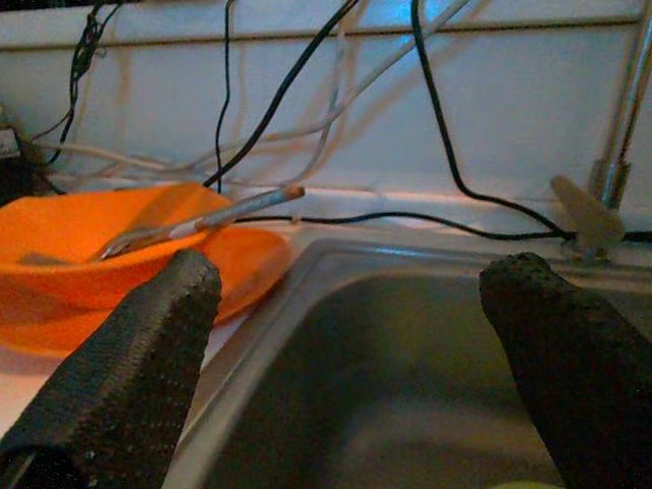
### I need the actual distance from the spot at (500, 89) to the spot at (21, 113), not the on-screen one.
roughly 59cm

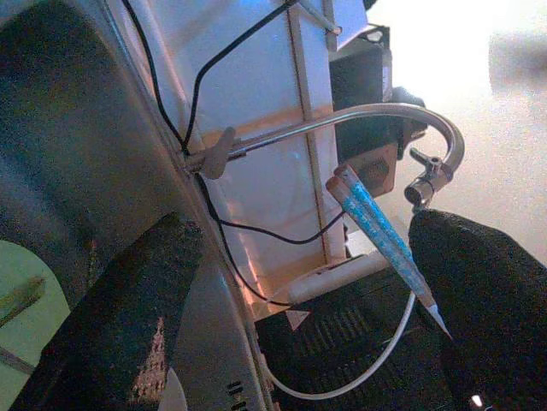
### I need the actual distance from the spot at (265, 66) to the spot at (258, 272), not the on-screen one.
roughly 43cm

